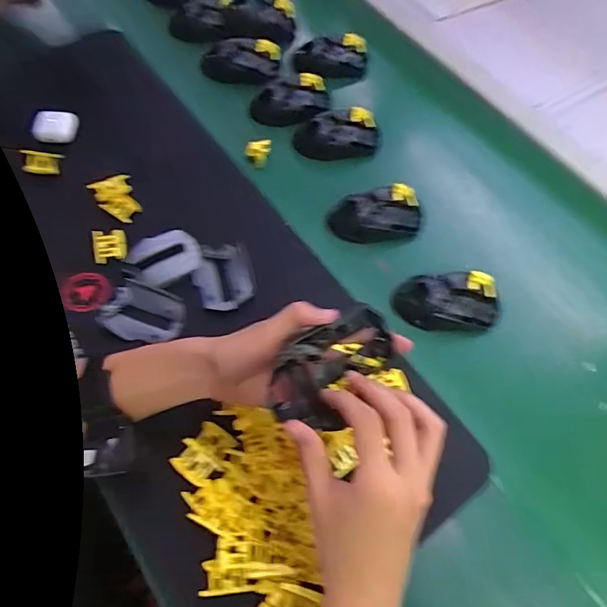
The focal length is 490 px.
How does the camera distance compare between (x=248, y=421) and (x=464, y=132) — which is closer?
(x=248, y=421)

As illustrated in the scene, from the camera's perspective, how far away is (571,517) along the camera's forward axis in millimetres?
620

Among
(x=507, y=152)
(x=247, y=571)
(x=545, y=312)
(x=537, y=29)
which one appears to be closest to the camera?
(x=247, y=571)

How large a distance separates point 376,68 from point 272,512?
64.5 cm

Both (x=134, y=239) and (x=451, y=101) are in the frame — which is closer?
(x=134, y=239)

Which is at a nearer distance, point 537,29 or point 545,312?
point 545,312

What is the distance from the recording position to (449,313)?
528 mm

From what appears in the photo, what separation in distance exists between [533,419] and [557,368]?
0.245 ft

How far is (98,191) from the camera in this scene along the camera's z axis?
0.584 m

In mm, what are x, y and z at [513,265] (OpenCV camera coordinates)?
(277, -49, 641)

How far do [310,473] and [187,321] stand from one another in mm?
240

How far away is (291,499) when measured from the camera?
0.423m

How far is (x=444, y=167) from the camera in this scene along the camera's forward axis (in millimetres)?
703

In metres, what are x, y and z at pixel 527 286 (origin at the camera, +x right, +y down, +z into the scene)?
(0.290, -0.022, 0.629)

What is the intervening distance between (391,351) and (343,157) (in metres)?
0.349

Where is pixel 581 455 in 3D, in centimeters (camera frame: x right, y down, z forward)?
(35.6, 19.5, 62.3)

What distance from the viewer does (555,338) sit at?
61.4 cm

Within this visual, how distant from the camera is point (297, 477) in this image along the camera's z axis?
0.430 meters

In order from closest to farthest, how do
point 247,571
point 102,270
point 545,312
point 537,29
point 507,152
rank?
point 247,571 < point 102,270 < point 545,312 < point 507,152 < point 537,29

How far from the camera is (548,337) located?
2.023 ft

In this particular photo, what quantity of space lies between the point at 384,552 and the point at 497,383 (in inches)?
15.81

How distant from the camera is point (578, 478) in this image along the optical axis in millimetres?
623

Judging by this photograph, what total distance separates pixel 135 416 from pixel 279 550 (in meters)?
0.170
